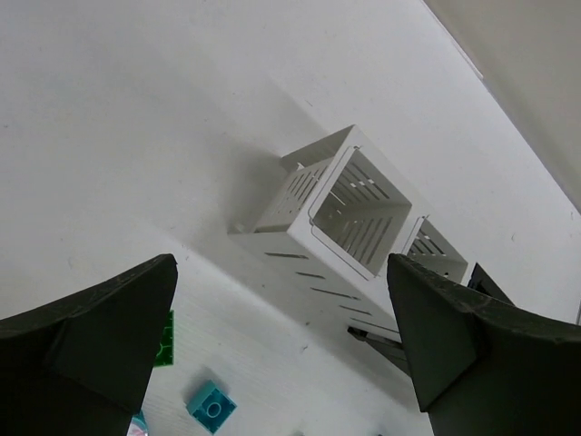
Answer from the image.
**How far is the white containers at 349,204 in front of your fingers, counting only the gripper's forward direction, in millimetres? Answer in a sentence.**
In the gripper's forward direction, the gap from the tips to the white containers at 349,204 measures 166 mm.

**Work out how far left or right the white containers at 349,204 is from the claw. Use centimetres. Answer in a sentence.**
I need to move sideways to line up with the white containers at 349,204, and the move is 6.5 cm right.

